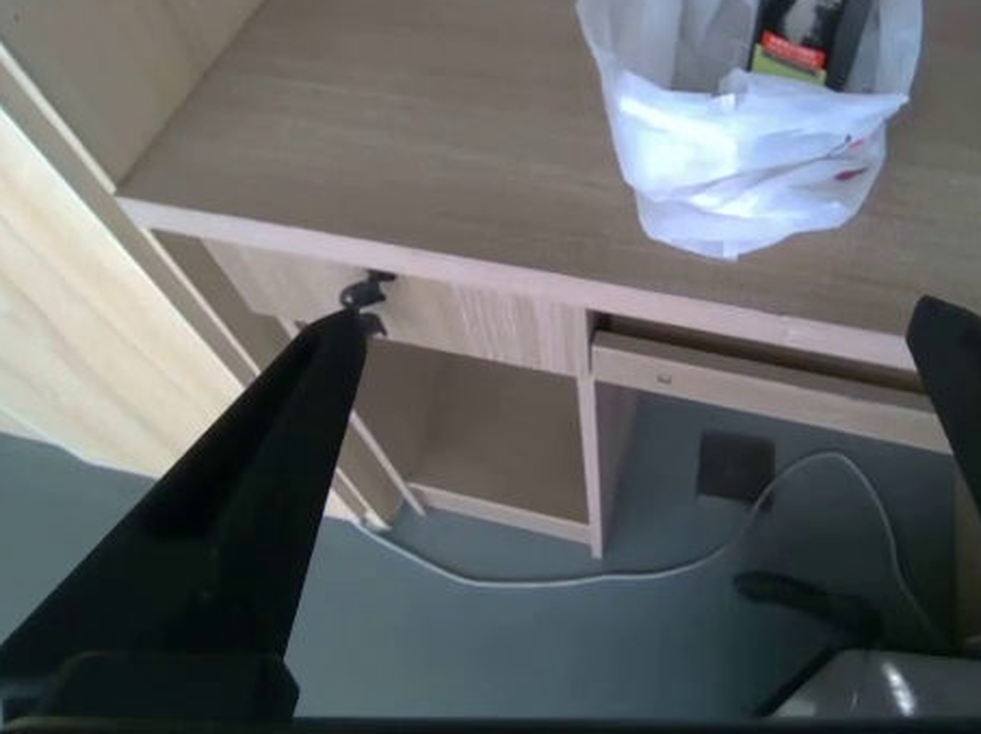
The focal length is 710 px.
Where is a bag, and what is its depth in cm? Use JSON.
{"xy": [748, 148], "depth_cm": 35.4}
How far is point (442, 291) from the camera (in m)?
0.47
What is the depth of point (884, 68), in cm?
39.5
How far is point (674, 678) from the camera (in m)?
0.91
